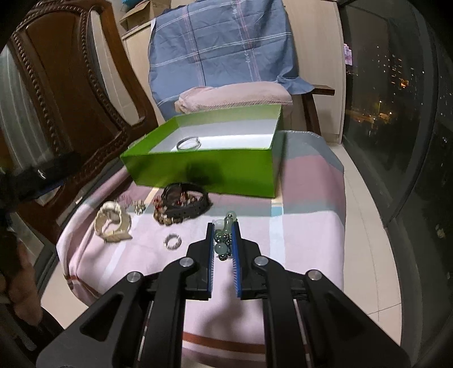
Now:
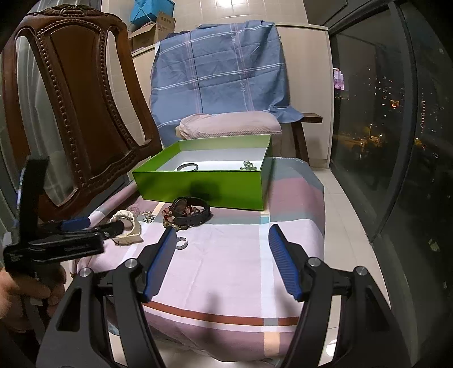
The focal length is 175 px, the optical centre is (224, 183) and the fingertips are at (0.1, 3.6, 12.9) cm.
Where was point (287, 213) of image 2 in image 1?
[304, 202]
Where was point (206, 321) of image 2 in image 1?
[204, 346]
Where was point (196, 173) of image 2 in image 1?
[194, 153]
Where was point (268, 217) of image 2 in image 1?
[281, 207]
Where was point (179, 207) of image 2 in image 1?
[172, 195]
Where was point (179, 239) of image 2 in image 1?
[171, 236]
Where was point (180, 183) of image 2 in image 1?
[176, 165]
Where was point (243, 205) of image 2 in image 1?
[249, 191]
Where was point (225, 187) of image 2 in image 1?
[228, 169]
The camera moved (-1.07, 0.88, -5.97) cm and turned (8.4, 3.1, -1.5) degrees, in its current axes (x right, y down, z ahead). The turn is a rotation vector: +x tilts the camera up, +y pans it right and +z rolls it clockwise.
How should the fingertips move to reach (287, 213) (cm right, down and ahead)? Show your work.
Same point in image 1: (304, 202)
Lens distortion: small
Corrected for the turn = (304, 202) rotated by (-8.4, -3.1, 1.5) degrees = (294, 230)
Shift in y = 230 - 213 = 17 px
Pixels from centre = 230 - 183 = 47 px
Depth = (focal length * move down - pixels from centre * move ahead) / shift = (175 * 0.88 - 47 * (-5.97)) / 17 = (154 - (-280.59)) / 17 = 434.59 / 17 = 25.6 cm
Right of the camera ≈ 9.8 cm
Down from the camera ≈ 4.6 cm
Offset = (right, down, depth) - fingertips = (9.8, 4.6, 25.6) - (0.1, 3.6, 12.9) = (9.7, 1.0, 12.7) cm
If I closed now, would that point be between the fingertips? no
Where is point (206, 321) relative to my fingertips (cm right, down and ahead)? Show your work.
Same point in image 1: (204, 346)
Lens distortion: too large to triangulate
Depth ≈ 13.8 cm
Right of the camera ≈ -1.8 cm
Down from the camera ≈ 14.2 cm
Offset = (right, down, depth) - fingertips = (-1.8, 14.2, 13.8) - (0.1, 3.6, 12.9) = (-1.9, 10.6, 0.9) cm
If I closed now, would that point be between the fingertips? no
